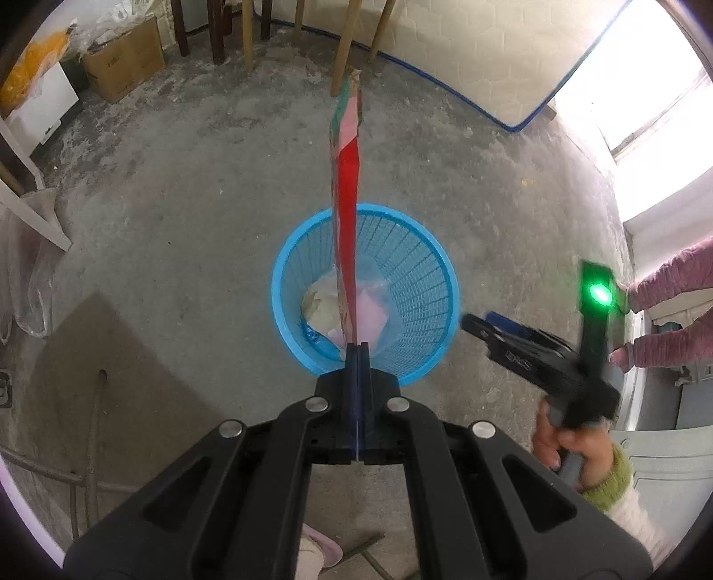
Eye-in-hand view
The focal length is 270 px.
the depth at the point at (x=482, y=304)?
1) 626 millimetres
2) 364 millimetres
=> 1
Distance of the point at (x=154, y=146) from the lens?
1) 168 millimetres
2) 561 millimetres
3) 307 millimetres
=> 2
Determine the distance from the point at (x=265, y=105) to the point at (x=226, y=396).
1) 426 millimetres
2) 781 millimetres
=> 2
does the point at (x=265, y=105) sit further than 2000 millimetres away from the lens
1) Yes
2) No
=> 2
